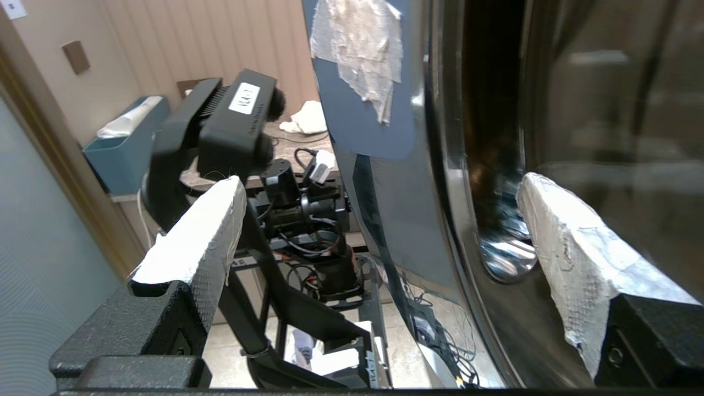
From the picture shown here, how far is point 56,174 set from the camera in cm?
107.8

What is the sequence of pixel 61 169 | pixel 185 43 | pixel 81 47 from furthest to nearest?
pixel 185 43
pixel 81 47
pixel 61 169

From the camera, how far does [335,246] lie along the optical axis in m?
0.652

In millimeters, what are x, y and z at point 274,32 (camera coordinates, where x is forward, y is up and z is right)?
(1439, 672, -322)

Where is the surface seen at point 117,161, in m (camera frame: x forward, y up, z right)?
(1.216, 0.127, -0.811)

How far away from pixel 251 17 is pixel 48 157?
85.6cm

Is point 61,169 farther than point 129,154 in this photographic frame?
No

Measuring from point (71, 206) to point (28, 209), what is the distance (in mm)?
206

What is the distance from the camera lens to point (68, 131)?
1.115 m

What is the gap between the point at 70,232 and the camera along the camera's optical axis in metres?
1.071

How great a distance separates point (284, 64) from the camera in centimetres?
150.2

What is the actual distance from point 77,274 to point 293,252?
34.60 inches

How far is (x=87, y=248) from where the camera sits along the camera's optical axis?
1.161 meters

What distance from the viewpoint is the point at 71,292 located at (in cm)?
105.7

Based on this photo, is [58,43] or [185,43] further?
[185,43]

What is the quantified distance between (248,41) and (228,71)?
0.500ft

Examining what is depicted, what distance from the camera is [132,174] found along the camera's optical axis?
4.085 ft

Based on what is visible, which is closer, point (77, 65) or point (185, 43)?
point (77, 65)

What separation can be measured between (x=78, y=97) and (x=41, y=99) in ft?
0.614

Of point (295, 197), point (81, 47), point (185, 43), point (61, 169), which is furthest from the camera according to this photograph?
point (185, 43)

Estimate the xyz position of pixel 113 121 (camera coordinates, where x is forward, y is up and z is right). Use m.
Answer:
(1.330, 0.291, -0.904)

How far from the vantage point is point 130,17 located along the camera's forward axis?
139.1 centimetres

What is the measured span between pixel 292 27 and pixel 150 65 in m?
0.619
